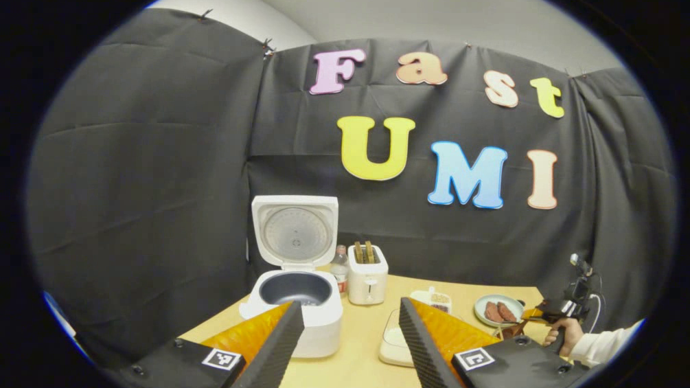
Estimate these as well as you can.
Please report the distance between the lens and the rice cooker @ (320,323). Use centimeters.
38.7 centimeters
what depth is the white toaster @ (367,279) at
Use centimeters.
70.1 centimeters
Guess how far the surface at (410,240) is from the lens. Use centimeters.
99.2 centimeters
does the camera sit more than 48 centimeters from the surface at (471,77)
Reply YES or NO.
YES
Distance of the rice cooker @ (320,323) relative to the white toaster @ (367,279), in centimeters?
34.1 centimeters
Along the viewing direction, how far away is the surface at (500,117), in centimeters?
80.7 centimeters
